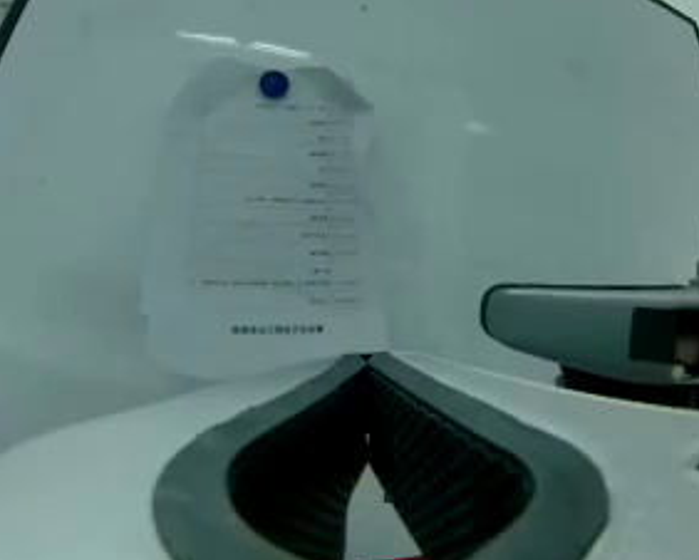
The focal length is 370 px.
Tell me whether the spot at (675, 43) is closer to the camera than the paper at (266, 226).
no

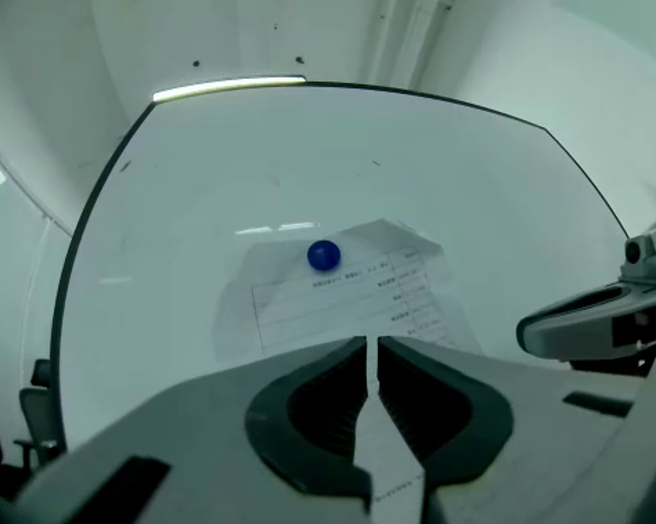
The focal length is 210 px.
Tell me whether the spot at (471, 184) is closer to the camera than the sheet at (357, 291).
no

